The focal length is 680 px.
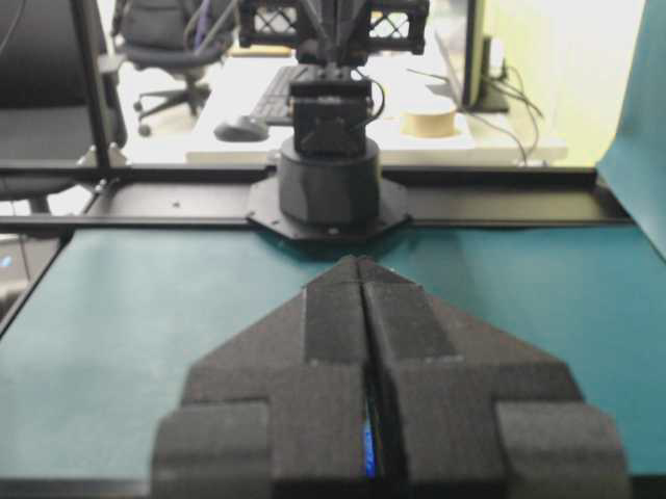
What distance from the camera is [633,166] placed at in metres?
0.715

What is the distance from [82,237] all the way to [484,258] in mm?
401

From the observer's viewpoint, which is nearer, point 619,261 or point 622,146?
point 619,261

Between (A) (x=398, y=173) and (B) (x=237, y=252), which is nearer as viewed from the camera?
(B) (x=237, y=252)

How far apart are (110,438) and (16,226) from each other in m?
0.353

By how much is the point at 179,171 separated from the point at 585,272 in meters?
0.480

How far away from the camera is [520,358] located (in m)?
0.092

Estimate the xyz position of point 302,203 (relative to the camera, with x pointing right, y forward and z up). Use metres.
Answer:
(-0.026, 0.661, 0.055)

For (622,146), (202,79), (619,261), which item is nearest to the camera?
(619,261)

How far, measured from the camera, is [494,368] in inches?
3.51

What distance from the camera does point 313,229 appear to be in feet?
2.176

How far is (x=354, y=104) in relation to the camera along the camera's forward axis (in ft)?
2.007

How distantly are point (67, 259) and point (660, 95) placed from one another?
23.28 inches

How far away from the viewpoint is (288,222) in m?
0.677

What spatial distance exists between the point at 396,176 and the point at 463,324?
70.7 cm

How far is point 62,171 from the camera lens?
0.838 m

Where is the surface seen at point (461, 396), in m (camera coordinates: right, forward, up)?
(0.016, 0.082, -0.017)

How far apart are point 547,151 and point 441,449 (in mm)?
1042

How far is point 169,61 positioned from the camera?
309.2 centimetres

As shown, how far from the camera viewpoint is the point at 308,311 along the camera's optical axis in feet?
0.370

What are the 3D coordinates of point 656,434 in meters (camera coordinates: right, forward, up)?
(0.211, 0.434, -0.113)

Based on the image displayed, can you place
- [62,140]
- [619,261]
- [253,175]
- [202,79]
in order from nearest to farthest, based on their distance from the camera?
[619,261] < [253,175] < [62,140] < [202,79]
